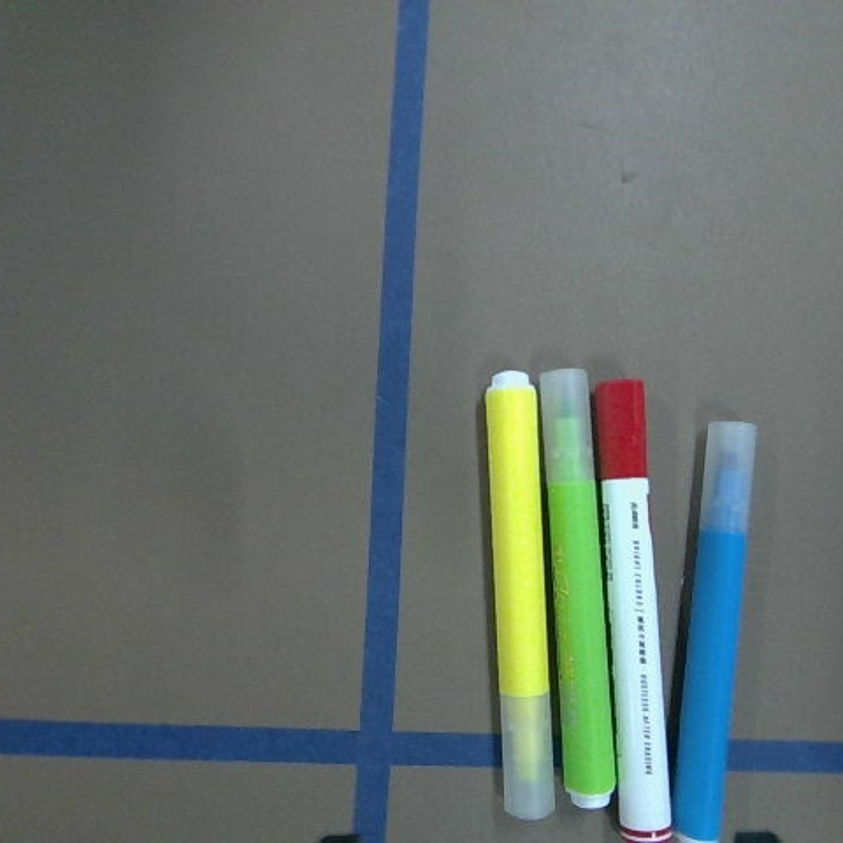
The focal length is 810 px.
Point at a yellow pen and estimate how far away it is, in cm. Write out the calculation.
Location: (511, 396)
Edge pixels: (494, 596), (545, 594)
Apparent size = sqrt((545 - 494)**2 + (596 - 594)**2) = 51 px
True size ~ 1.6 cm
Depth = focal length * true size / apparent size = 810 * 1.6 / 51 = 25.4 cm
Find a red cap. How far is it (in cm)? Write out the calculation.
Location: (620, 399)
Edge pixels: (619, 380), (622, 478)
Apparent size = sqrt((622 - 619)**2 + (478 - 380)**2) = 98 px
True size ~ 3.1 cm
Depth = focal length * true size / apparent size = 810 * 3.1 / 98 = 25.6 cm
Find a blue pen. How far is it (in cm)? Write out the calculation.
Location: (729, 443)
Edge pixels: (689, 630), (736, 634)
Apparent size = sqrt((736 - 689)**2 + (634 - 630)**2) = 47 px
True size ~ 1.4 cm
Depth = focal length * true size / apparent size = 810 * 1.4 / 47 = 24.1 cm
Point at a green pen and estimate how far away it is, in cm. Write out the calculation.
Location: (566, 411)
Edge pixels: (564, 369), (591, 809)
Apparent size = sqrt((591 - 564)**2 + (809 - 369)**2) = 441 px
True size ~ 13.4 cm
Depth = focal length * true size / apparent size = 810 * 13.4 / 441 = 24.6 cm
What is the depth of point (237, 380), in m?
0.253
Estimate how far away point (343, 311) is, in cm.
25.9
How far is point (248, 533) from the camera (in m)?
0.249
